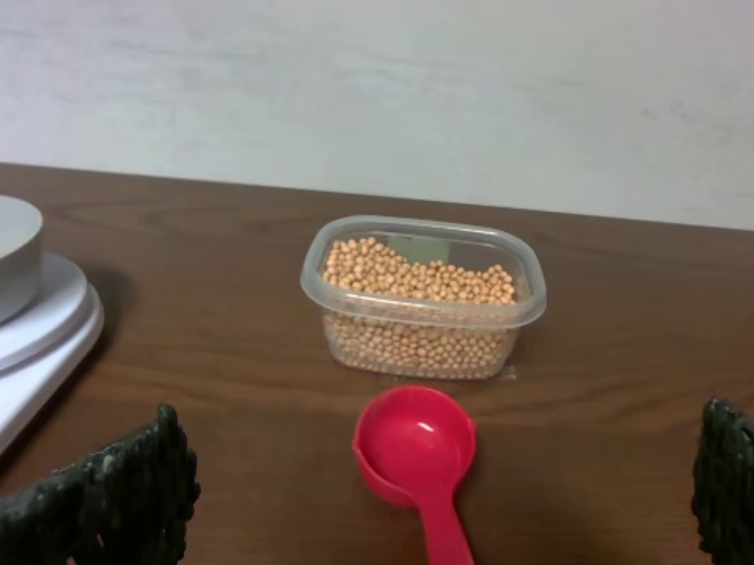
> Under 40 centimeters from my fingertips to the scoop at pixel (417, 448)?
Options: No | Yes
Yes
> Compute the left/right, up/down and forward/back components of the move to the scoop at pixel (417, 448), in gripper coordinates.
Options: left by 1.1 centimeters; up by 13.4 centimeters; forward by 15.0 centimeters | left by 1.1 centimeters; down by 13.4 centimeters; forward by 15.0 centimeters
left by 1.1 centimeters; down by 13.4 centimeters; forward by 15.0 centimeters
